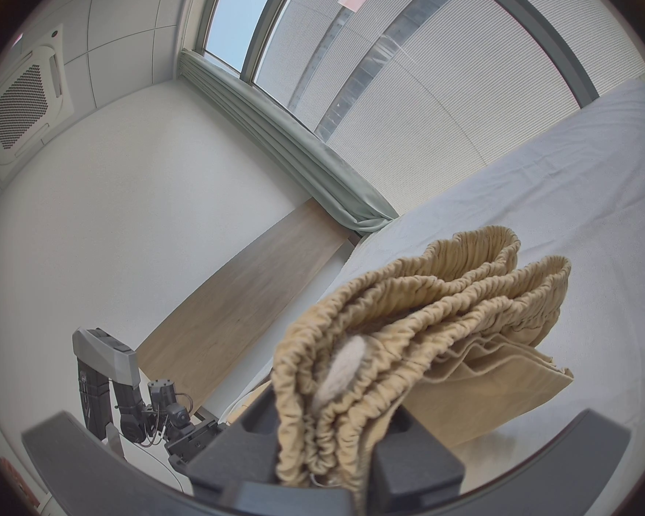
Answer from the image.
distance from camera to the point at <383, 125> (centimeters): 94
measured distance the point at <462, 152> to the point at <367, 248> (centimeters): 76
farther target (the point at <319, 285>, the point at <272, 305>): point at <319, 285>
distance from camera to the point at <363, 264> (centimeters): 91
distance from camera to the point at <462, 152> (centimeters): 78
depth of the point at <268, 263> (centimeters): 103
